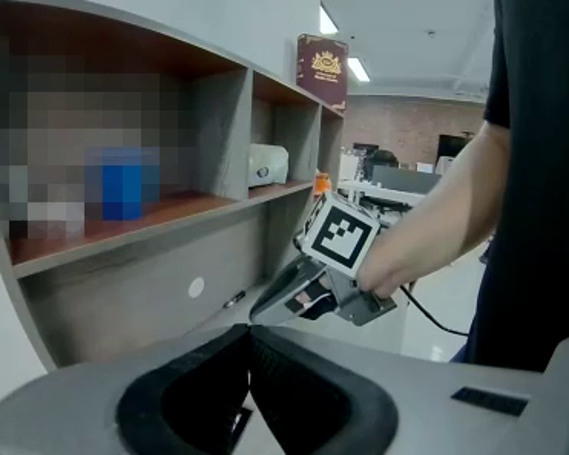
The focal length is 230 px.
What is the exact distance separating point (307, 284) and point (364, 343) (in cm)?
40.4

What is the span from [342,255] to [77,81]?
1.273 ft

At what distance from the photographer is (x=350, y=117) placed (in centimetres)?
504.7

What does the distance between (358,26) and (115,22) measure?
373.5cm

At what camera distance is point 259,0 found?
0.43 metres

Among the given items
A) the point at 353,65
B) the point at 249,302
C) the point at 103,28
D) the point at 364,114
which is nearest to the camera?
the point at 103,28

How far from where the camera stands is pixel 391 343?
0.56 metres

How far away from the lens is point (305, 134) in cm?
58.9

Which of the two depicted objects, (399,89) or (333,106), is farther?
(399,89)

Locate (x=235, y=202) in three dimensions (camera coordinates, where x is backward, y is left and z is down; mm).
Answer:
(-349, 75, -38)

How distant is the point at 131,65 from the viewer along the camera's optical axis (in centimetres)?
23.4

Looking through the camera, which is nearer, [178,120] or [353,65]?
[178,120]

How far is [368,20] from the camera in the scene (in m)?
2.36

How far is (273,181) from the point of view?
0.48 metres

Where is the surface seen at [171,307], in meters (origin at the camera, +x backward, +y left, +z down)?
(-0.431, 0.230, 0.170)

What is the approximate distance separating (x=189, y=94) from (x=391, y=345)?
2.386ft

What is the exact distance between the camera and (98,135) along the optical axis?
0.24m

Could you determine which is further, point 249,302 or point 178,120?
point 249,302

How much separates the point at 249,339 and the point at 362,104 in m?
5.82

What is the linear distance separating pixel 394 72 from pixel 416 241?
521.4cm

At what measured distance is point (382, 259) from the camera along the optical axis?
9.96 inches

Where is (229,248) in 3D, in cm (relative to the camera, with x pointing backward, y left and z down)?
(-56.8, 13.7, 5.5)

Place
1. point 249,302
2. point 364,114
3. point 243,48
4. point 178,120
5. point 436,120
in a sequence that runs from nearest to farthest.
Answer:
point 178,120, point 243,48, point 249,302, point 436,120, point 364,114
